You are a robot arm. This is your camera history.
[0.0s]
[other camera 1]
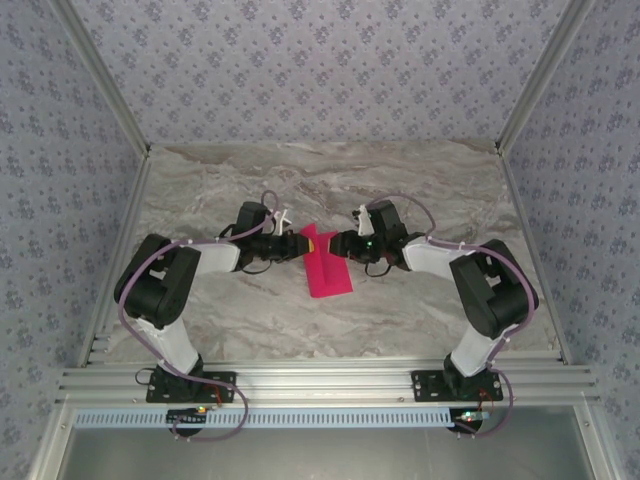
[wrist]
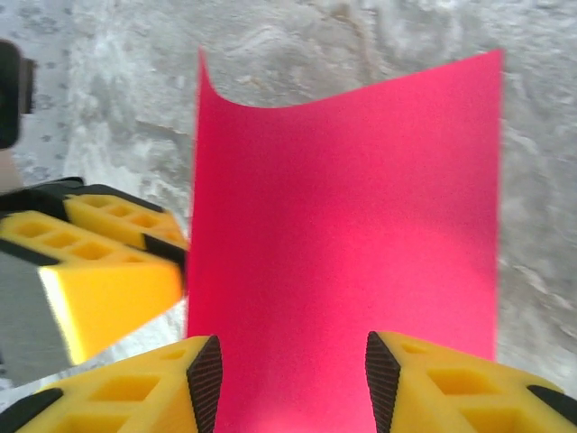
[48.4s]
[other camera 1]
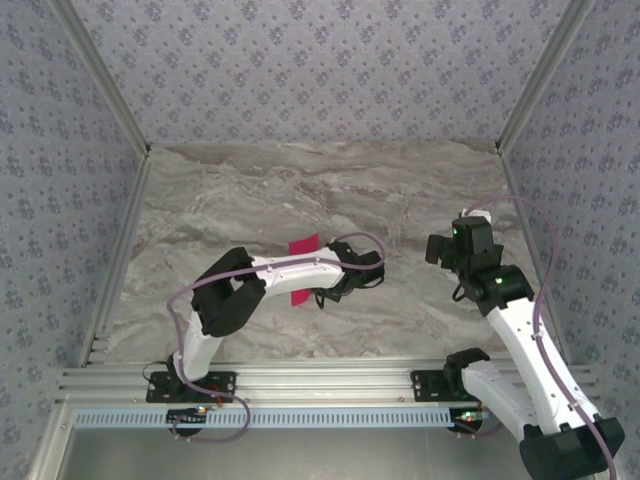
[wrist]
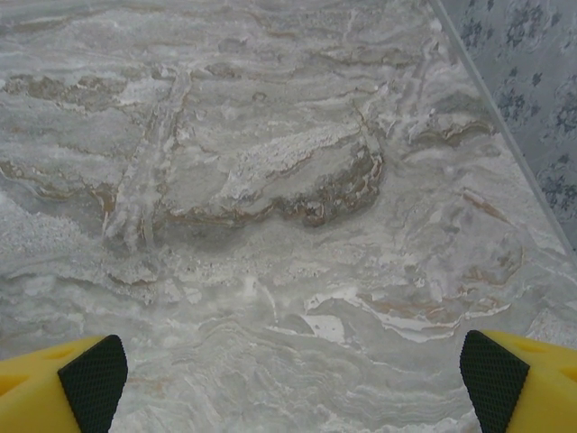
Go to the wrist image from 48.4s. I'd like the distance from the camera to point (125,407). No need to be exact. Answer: 0.25 m
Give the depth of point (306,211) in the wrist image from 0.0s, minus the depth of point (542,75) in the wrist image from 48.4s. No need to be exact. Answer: -0.20 m
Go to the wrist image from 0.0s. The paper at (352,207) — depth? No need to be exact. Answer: 0.15 m
